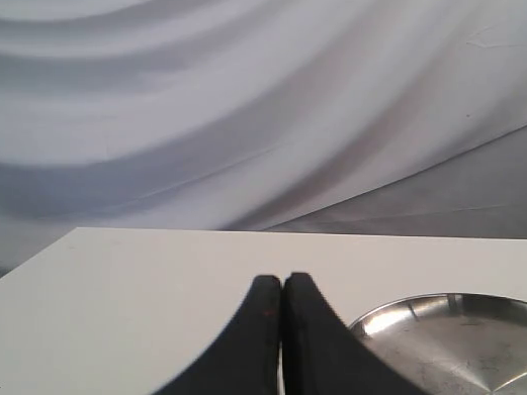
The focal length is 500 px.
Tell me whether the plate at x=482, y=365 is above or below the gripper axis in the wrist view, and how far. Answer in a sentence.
You need 22 centimetres down.
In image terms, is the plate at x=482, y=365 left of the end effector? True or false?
False.
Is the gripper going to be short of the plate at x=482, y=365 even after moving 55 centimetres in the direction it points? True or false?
False.
